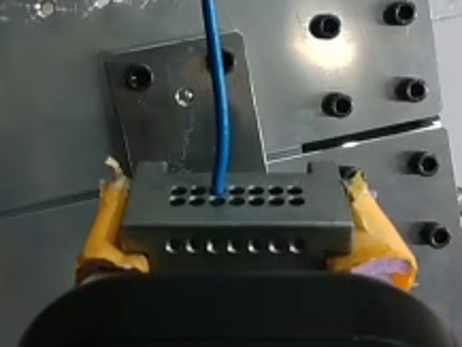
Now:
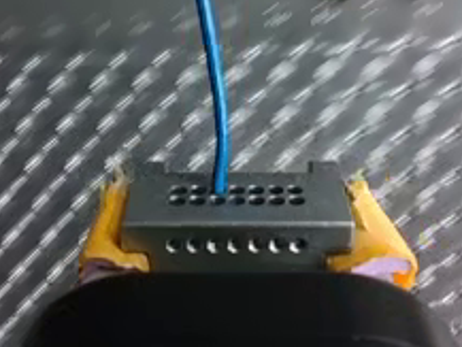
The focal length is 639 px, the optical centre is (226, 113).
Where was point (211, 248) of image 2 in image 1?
moved
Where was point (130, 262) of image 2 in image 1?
moved
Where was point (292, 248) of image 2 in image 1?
moved
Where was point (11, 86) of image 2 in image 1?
out of view
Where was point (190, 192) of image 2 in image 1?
on the gripper
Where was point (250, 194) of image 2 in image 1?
on the gripper
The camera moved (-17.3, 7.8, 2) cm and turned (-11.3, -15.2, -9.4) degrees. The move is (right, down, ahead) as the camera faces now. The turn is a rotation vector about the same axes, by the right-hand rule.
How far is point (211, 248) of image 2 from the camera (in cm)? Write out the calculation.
In image 1: it moved, so can't triangulate
Depth by eye ≈ 11.7 cm
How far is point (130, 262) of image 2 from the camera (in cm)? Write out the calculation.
In image 1: it moved, so can't triangulate
Depth by eye ≈ 11.5 cm
